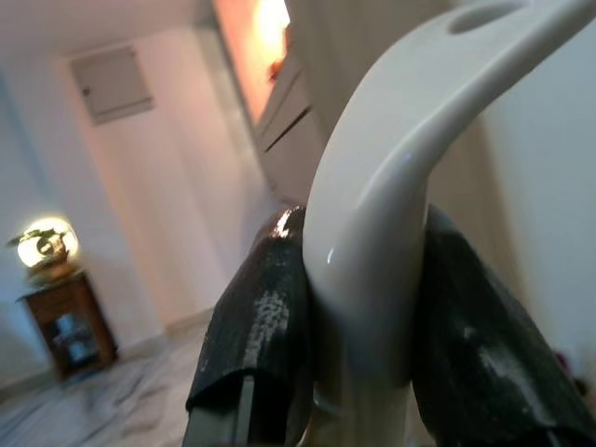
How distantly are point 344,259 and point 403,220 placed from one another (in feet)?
0.04

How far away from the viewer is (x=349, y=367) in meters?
0.07

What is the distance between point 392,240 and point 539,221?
105.5cm

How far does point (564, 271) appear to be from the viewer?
0.91m

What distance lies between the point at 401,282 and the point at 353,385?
24 millimetres

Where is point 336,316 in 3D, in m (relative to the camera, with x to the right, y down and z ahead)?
(0.007, 0.017, 0.063)

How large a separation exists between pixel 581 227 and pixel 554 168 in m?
0.14

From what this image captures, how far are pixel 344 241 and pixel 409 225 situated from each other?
0.033 feet

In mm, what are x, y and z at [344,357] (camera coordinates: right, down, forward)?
(8, 25, 67)

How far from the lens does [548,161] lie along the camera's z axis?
85.6 cm

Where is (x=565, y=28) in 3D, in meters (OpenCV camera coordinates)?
(0.051, -0.036, 0.072)

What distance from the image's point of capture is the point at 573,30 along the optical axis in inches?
2.87

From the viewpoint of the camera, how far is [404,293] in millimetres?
62

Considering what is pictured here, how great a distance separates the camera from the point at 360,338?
0.211 feet

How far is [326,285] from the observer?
6.2 centimetres

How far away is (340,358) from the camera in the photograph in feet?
0.22

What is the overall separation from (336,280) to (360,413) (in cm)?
3.2

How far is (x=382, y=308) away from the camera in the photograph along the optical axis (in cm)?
6.2
